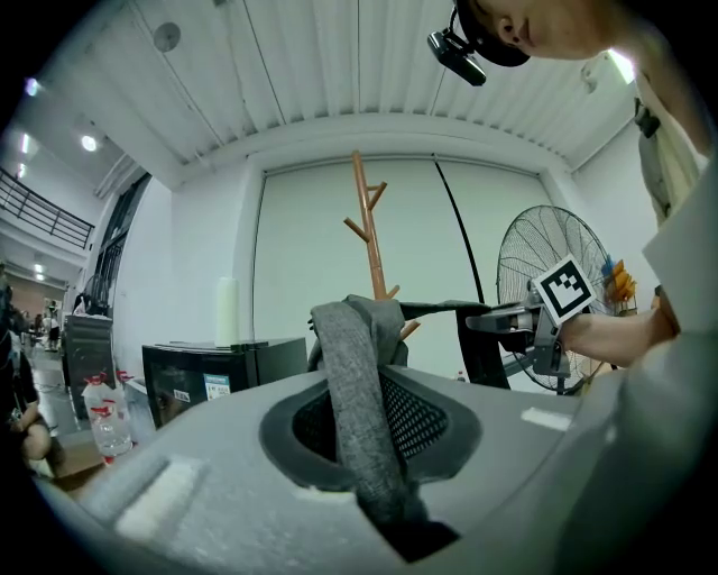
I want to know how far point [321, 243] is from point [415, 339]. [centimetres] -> Roughly 96.6 cm.
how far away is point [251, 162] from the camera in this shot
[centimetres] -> Roughly 120.2 cm.
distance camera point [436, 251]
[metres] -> Roughly 1.217 m.
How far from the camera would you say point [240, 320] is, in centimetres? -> Roughly 100.3 cm.
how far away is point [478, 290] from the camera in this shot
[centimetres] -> Roughly 115.6 cm.
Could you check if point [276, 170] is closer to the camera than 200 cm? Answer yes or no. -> Yes.
